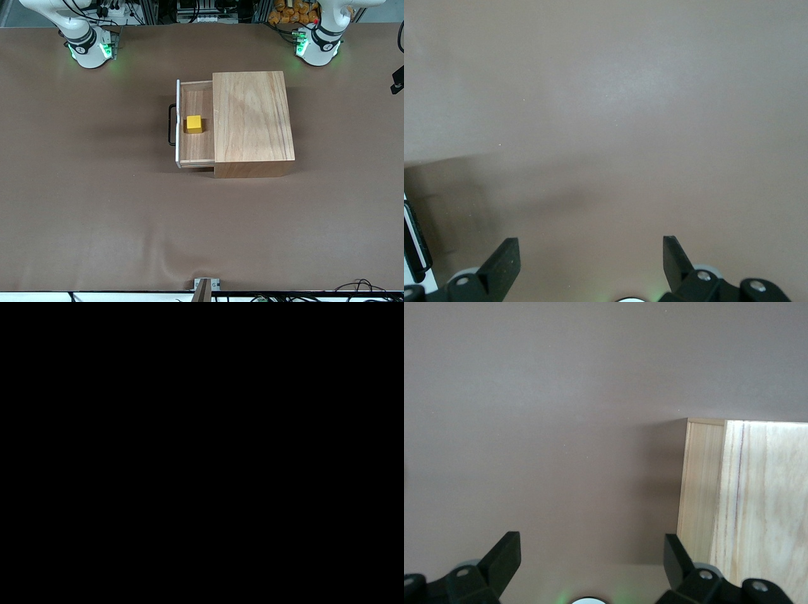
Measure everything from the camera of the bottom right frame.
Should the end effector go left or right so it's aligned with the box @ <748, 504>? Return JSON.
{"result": "right"}
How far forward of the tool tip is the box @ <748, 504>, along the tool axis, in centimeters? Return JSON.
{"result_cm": 26.3}
